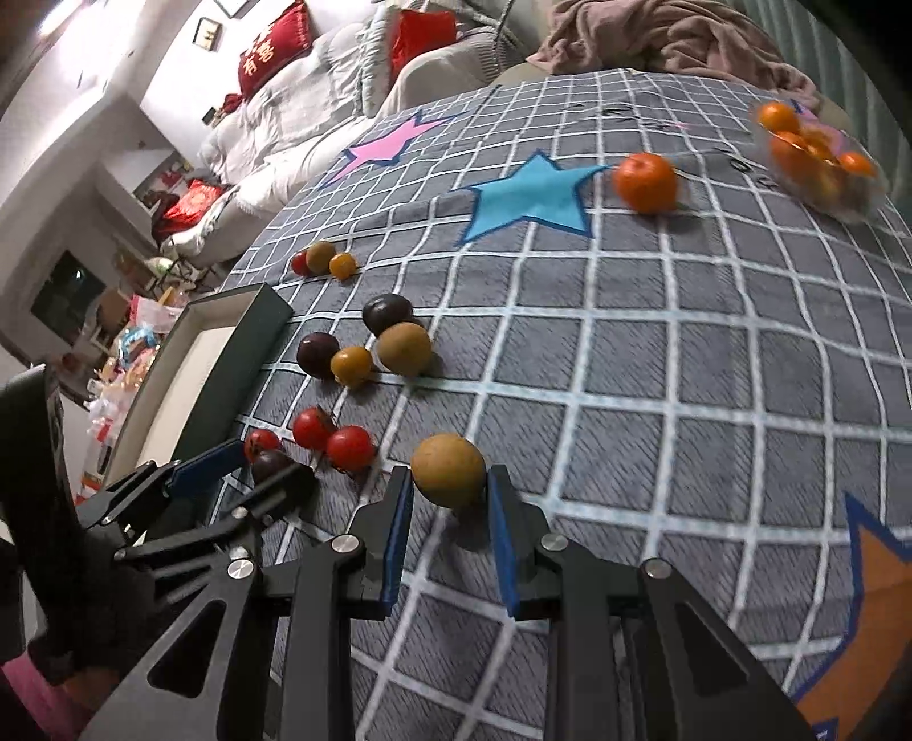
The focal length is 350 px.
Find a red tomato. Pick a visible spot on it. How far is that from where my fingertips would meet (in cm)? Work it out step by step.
Where the fingertips would meet: pixel (450, 486), depth ≈ 12.9 cm
Red tomato: pixel (349, 446), depth ≈ 14.7 cm
Ahead = object depth - fingertip depth = 14.7 - 12.9 = 1.8 cm
Right of the fingertips ≈ -4.3 cm
Down from the fingertips ≈ -1.2 cm
Straight-line distance = sqrt(ahead^2 + right^2 + down^2) = sqrt(1.8^2 + (-4.3)^2 + (-1.2)^2) = 4.8 cm
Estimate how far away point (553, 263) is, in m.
0.170
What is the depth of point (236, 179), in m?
1.860
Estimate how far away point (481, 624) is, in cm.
10.4
